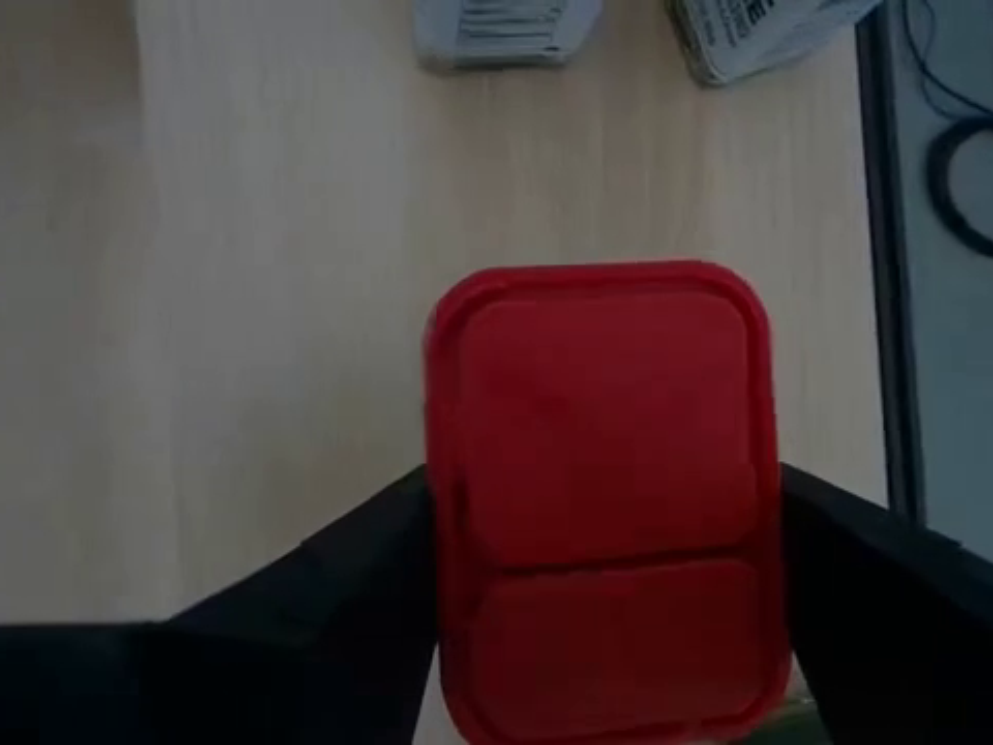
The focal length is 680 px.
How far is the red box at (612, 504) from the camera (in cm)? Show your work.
True size ≈ 4.5 cm
Endpoints: (438, 516), (778, 493)
Size in pixels = sqrt((778 - 438)^2 + (516 - 493)^2) = 341 px
Depth = focal length * true size / size in pixels = 680 * 4.5 / 341 = 9.0 cm
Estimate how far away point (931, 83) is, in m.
1.25
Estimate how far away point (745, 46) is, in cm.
16.0
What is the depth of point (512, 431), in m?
0.09
